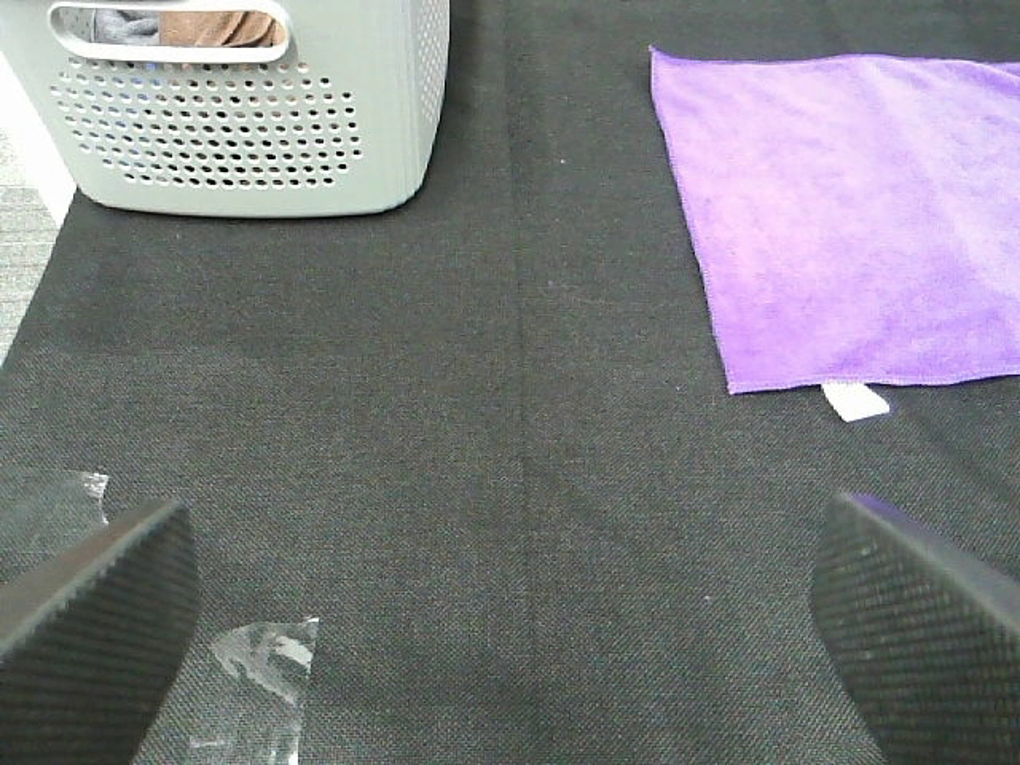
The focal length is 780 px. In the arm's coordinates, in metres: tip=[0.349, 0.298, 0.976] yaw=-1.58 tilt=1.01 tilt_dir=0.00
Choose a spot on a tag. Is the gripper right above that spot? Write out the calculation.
Tag: at (855, 402)
Where the gripper would land: below the picture
Error right in the picture ≈ 0.181 m
Error up in the picture ≈ 0.175 m
Picture right, in the arm's axes = (cos(yaw), sin(yaw)) = (cos(-1.58), sin(-1.58)) = (-0.009, -1.000)
Picture up, in the arm's axes = (-sin(yaw), cos(yaw)) = (1.000, -0.009)
Move = error right × picture right + error up × picture up = 0.181 × (-0.009, -1.000) + 0.175 × (1.000, -0.009) = (0.173, -0.183) m
New position = tip + move = (0.349, 0.298) + (0.173, -0.183) = (0.522, 0.115) m
Length of the move = √(0.173² + (-0.183)²) = 0.252 m
Lined up (within 0.02 m)? 0.252 ≥ 0.02, so no
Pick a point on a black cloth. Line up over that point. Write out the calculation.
Black cloth: at (443, 423)
Where the gripper would land: below the picture
Error right in the picture ≈ -0.027 m
Error up in the picture ≈ 0.160 m
Picture right, in the arm's axes = (cos(yaw), sin(yaw)) = (cos(-1.58), sin(-1.58)) = (-0.009, -1.000)
Picture up, in the arm's axes = (-sin(yaw), cos(yaw)) = (1.000, -0.009)
Move = error right × picture right + error up × picture up = -0.027 × (-0.009, -1.000) + 0.160 × (1.000, -0.009) = (0.160, 0.026) m
New position = tip + move = (0.349, 0.298) + (0.160, 0.026) = (0.509, 0.324) m
Length of the move = √(0.160² + 0.026²) = 0.162 m
Lined up before the move (within 0.02 m)? 0.162 ≥ 0.02, so no
